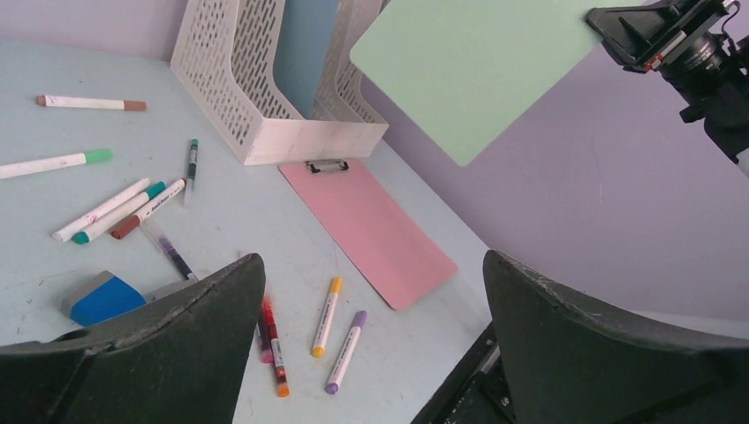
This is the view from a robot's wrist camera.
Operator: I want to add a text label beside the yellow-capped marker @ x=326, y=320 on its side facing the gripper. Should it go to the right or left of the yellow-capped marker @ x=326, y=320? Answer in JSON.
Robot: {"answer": "right"}
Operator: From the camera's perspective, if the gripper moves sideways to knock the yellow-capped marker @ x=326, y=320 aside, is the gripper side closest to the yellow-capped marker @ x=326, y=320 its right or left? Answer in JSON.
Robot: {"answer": "left"}
